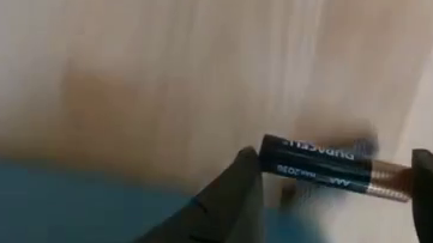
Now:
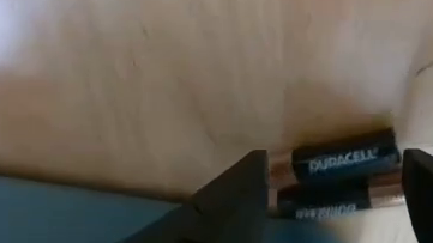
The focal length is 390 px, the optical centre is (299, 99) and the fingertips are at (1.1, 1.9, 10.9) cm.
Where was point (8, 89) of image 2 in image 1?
[89, 87]
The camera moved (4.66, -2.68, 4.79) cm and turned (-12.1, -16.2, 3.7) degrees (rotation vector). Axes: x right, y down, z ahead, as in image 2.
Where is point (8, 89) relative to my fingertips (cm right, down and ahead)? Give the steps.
Match in image 1: (89, 87)
Lens distortion: small
Corrected for the turn = (89, 87) rotated by (12.1, 16.2, -3.7) degrees = (210, 17)
Disparity in x = 210 - 8 = 202 px
Pixels from centre = 210 - 299 = -89 px
Depth = (focal length * move right - pixels from centre * move ahead) / disparity = (390 * 4.66 - (-89) * 4.79) / 202 = (1817.4 - (-426.31)) / 202 = 2243.71 / 202 = 11.1 cm
Right of the camera = (x - centre x) * depth / focal length = (8 - 299) * 11.1 / 390 = -8.3 cm
Down from the camera = (y - centre y) * depth / focal length = (89 - 99) * 11.1 / 390 = -0.3 cm
From the fingertips = (right, down, depth) - fingertips = (-8.3, -0.3, 11.1) - (1.1, 1.9, 10.9) = (-9.4, -2.2, 0.2) cm
Between the fingers? no
